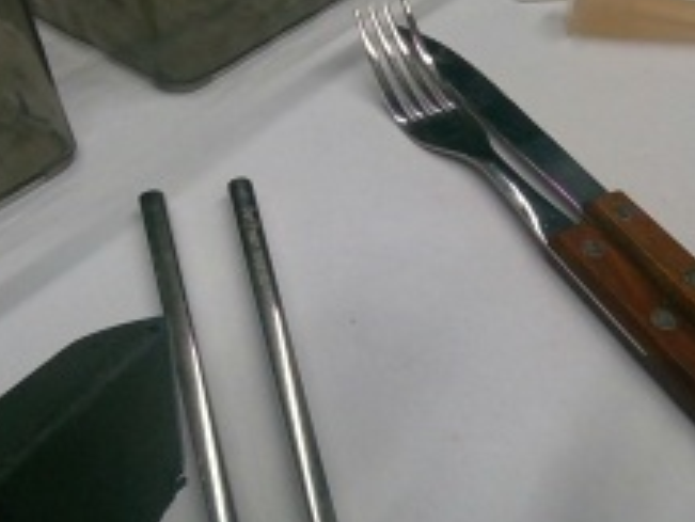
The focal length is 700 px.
How far is the spot at pixel 193,504 located from the fork near 437,94? 0.151 metres.
How far are the spot at pixel 296,14 and the spot at pixel 36,459 from each other? 0.219 metres.
Give me the depth of the spot at pixel 193,504. 0.143 metres.
Does the camera see the spot at pixel 318,485 from a shorter distance than the fork near 437,94? Return a boolean. True
